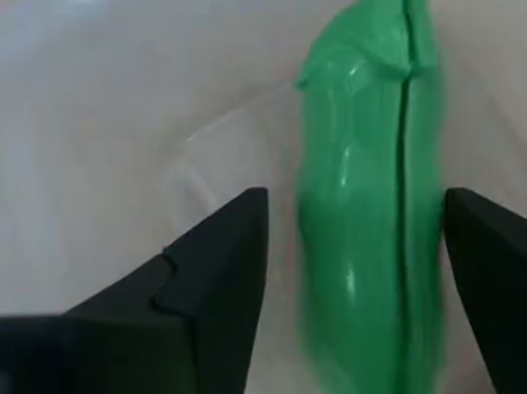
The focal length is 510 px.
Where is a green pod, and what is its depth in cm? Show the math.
Location: (368, 189)
Edge pixels: (298, 188), (440, 187)
Size in the image = √((440 - 298)² + (188 - 187)²) = 142 px
True size ≈ 2.9 cm
Depth = focal length × true size / size in the image = 510 × 2.9 / 142 = 10.4 cm
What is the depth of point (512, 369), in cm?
7.9
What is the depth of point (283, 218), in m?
0.120
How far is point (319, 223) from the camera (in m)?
0.101
